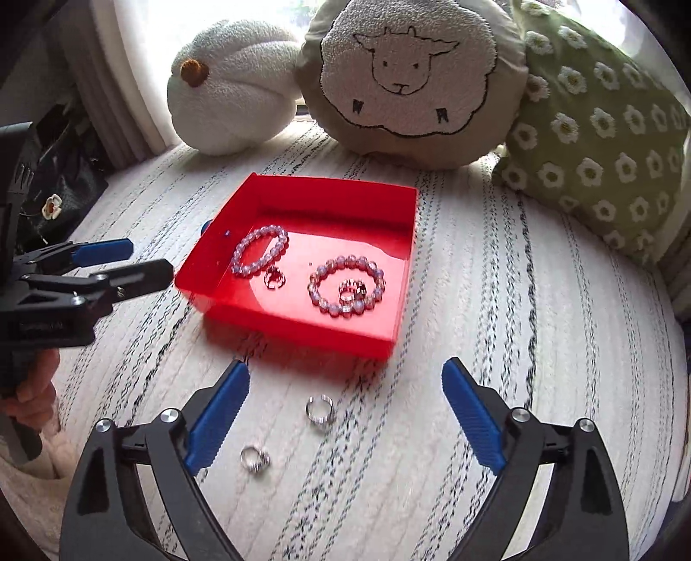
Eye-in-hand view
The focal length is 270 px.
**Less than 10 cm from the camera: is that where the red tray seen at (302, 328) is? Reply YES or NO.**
NO

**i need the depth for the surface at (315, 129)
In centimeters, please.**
48.9 cm.

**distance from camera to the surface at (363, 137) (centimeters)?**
I'd say 35.6 cm.

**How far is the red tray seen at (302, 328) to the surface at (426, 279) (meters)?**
Looks like 0.139 m.

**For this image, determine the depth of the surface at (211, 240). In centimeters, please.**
It's roughly 24.7 cm from the lens.

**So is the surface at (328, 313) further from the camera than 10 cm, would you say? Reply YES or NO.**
YES

